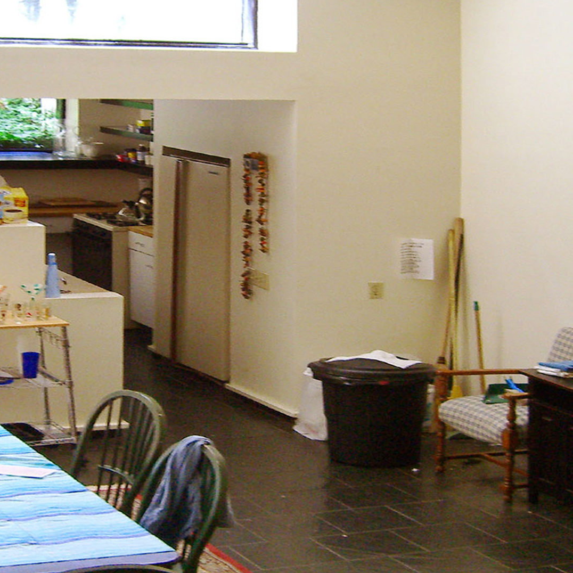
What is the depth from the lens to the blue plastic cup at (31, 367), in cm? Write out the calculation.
Edge pixels: (30, 351), (30, 379)
Real span parallel to the image plane ≈ 16.4 cm
Span in pixels = 379 - 351 = 28 px
Focal length ≈ 1190 px
Distance from the camera = focal length × real span / span in pixels = 1190 × 16.4 / 28 = 697.0 cm
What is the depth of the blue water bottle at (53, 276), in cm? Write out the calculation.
Edge pixels: (52, 253), (52, 298)
Real span parallel to the image plane ≈ 28.0 cm
Span in pixels = 298 - 253 = 45 px
Distance from the camera = focal length × real span / span in pixels = 1190 × 28.0 / 45 = 740.4 cm
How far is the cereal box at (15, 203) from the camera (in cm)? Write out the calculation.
Edge pixels: (15, 187), (15, 223)
Real span parallel to the image plane ≈ 22.1 cm
Span in pixels = 223 - 187 = 36 px
Distance from the camera = focal length × real span / span in pixels = 1190 × 22.1 / 36 = 730.5 cm
